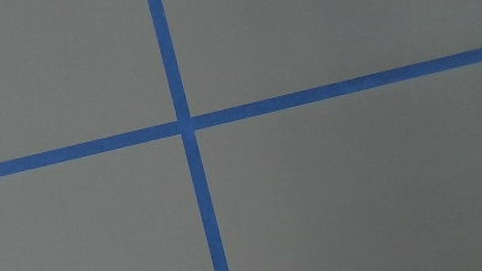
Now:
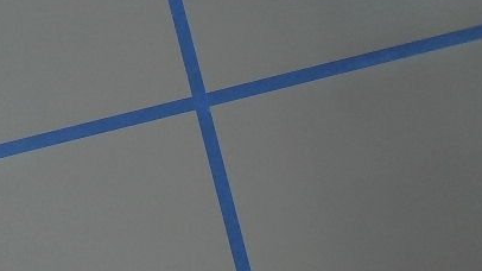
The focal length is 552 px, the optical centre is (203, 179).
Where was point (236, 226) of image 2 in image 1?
[220, 249]
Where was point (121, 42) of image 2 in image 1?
[107, 65]
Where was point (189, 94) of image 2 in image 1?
[174, 118]
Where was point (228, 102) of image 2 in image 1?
[213, 127]
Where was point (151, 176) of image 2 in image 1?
[136, 199]
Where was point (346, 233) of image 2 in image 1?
[327, 256]
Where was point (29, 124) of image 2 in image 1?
[14, 146]
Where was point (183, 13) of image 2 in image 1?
[169, 38]
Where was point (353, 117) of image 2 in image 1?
[335, 142]
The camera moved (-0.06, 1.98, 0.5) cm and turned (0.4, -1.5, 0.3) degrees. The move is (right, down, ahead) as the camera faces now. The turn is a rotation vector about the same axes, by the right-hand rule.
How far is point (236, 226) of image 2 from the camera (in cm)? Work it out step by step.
Same point in image 1: (220, 249)
Lens distortion: small
Corrected for the turn = (220, 249) rotated by (-0.4, 1.5, -0.3) degrees = (235, 253)
Shift in y = 253 - 226 = 27 px
Pixels from centre = 253 - 179 = 74 px
Depth = (focal length · move down - pixels from centre · move ahead) / shift = (552 · 1.98 - 74 · 0.5) / 27 = (1092.96 - 37) / 27 = 1055.96 / 27 = 39.1 cm
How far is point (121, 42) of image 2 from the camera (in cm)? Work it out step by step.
Same point in image 1: (107, 65)
Lens distortion: small
Corrected for the turn = (107, 65) rotated by (-0.4, 1.5, -0.3) degrees = (121, 70)
Shift in y = 70 - 42 = 28 px
Pixels from centre = 70 - 179 = -109 px
Depth = (focal length · move down - pixels from centre · move ahead) / shift = (552 · 1.98 - (-109) · 0.5) / 28 = (1092.96 - (-54.5)) / 28 = 1147.46 / 28 = 41.0 cm
